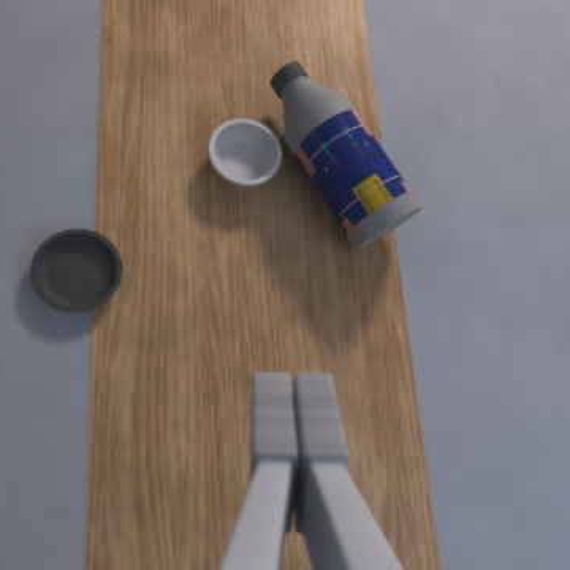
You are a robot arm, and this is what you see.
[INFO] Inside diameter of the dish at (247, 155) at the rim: 5.3 centimeters
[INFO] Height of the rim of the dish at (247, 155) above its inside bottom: 1.7 centimeters
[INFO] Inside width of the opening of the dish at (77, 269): 5.8 centimeters
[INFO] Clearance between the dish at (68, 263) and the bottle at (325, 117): 16.6 centimeters
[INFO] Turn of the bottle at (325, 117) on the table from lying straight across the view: 57 deg
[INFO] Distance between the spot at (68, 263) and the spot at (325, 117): 22.7 centimeters
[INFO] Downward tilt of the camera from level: 69 deg
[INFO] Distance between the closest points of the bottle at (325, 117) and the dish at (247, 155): 0.6 centimeters
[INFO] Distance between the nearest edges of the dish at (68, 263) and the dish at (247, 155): 10.2 centimeters
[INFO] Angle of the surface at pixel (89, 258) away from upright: 90 deg
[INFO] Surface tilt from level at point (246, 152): 1 deg
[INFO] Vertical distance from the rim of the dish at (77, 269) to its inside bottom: 0.8 centimeters
